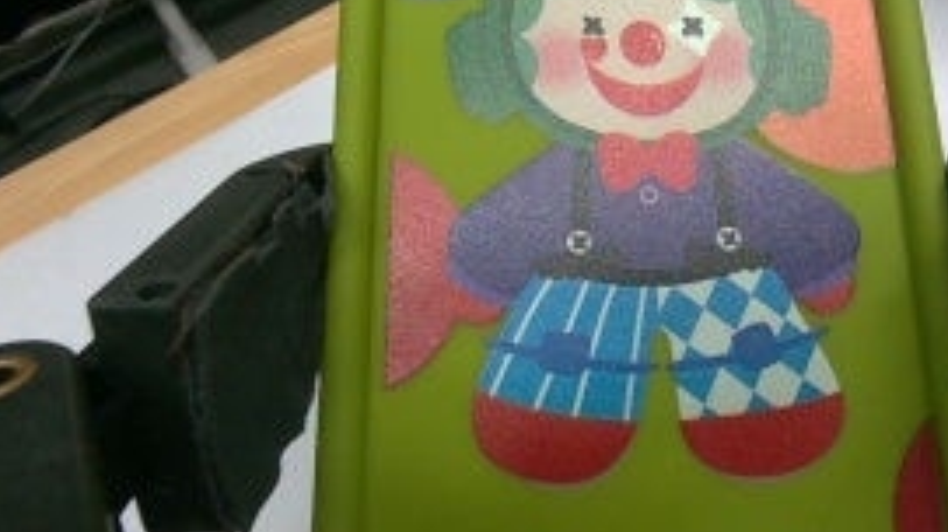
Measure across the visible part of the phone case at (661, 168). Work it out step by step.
Actual span ~ 6.7 cm
Endpoints: (337, 168), (939, 168)
Span in pixels = 939 - 337 = 602 px
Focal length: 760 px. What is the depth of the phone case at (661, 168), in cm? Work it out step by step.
Distance = focal length * actual span / span in pixels = 760 * 6.7 / 602 = 8.5 cm
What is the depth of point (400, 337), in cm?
8.1
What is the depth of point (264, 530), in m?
0.225
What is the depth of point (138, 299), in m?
0.063
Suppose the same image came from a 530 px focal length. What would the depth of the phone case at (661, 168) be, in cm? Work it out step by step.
Distance = focal length * actual span / span in pixels = 530 * 6.7 / 602 = 5.9 cm
